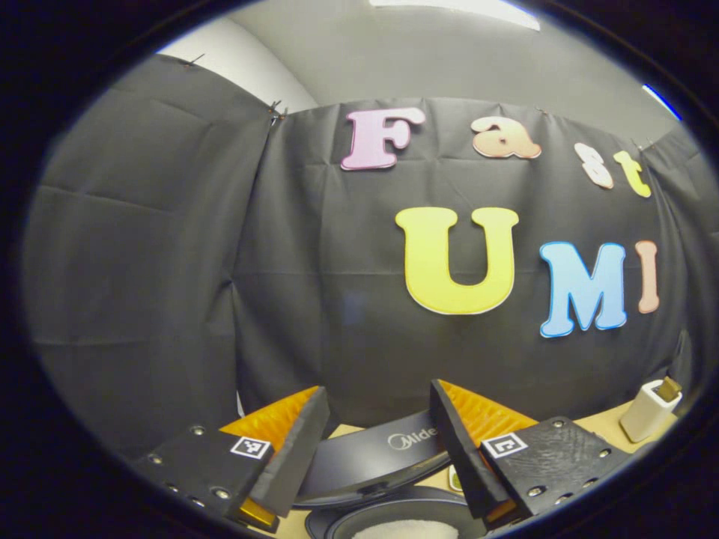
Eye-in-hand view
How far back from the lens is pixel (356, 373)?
~62.7 centimeters.
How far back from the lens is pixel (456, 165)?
~65.0 centimeters.
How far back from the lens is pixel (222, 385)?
~59.1 centimeters.
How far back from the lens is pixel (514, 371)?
~50.7 centimeters.
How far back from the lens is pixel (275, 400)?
~67.5 centimeters.
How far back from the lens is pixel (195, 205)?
~59.3 centimeters.
